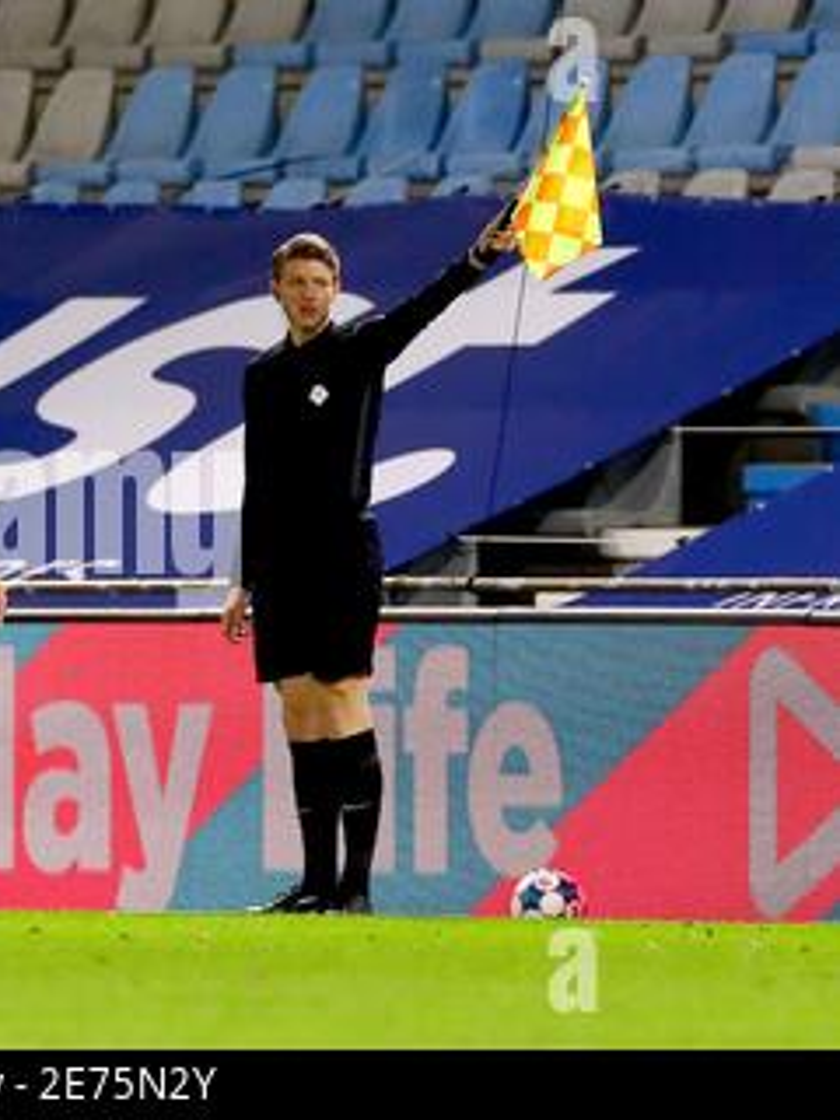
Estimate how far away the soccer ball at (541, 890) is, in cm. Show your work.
Edge pixels: (510, 897), (583, 897)
Physical size ≈ 20.2 cm
Size in pixels = 583 − 510 = 73 px
Focal length ≈ 5220 px
Depth = focal length × physical size / size in pixels = 5220 × 20.2 / 73 = 1444.4 cm
